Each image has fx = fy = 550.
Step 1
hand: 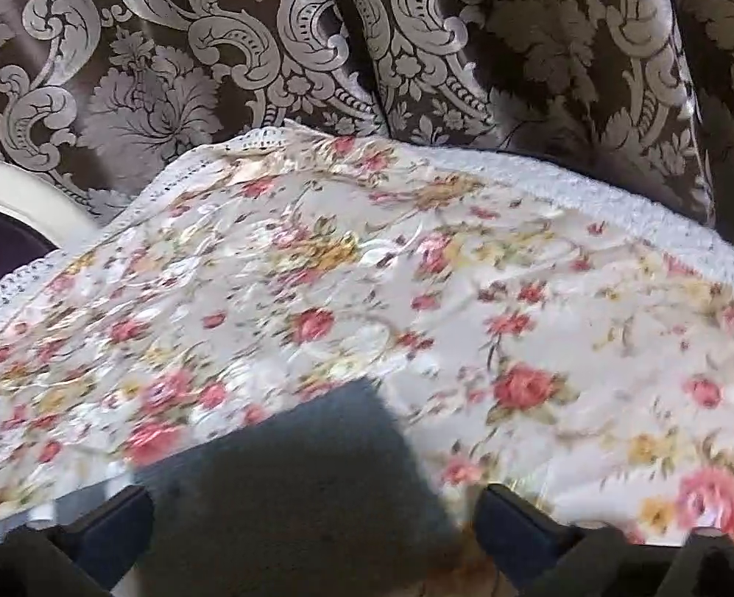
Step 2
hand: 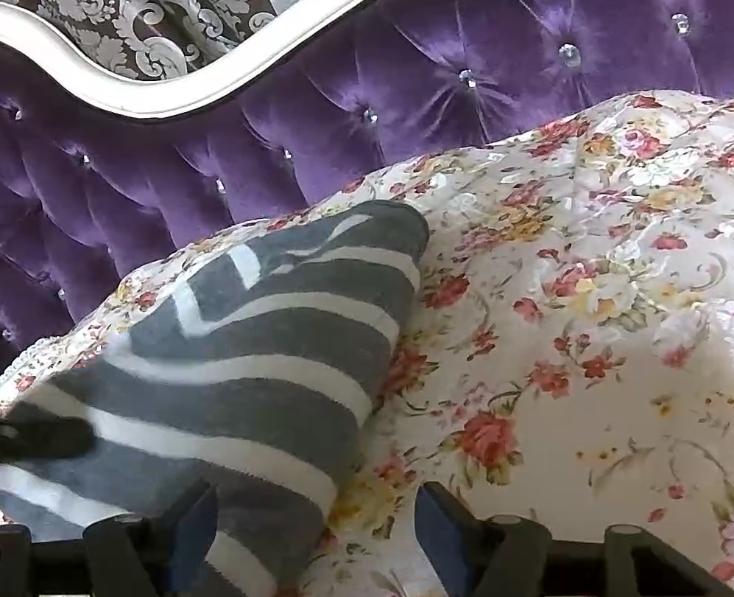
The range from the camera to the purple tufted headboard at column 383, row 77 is 0.44 m.
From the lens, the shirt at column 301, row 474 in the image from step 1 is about 0.17 m away.
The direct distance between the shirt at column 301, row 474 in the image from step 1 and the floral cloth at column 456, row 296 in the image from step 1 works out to 0.10 m.
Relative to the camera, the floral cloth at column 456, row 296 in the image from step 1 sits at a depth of 0.23 m.
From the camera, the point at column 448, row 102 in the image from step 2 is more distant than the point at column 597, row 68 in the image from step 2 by 0.06 m.
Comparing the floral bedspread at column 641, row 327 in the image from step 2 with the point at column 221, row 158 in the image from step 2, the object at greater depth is the point at column 221, row 158 in the image from step 2.
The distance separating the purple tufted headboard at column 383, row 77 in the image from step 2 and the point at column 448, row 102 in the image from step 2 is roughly 0.06 m.
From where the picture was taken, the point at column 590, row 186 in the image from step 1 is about 0.30 m away.
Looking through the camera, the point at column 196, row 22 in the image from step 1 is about 0.40 m away.
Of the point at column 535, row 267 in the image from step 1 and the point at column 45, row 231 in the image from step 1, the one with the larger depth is the point at column 45, row 231 in the image from step 1.
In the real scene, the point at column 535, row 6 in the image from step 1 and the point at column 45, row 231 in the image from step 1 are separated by 0.42 m, point to point.
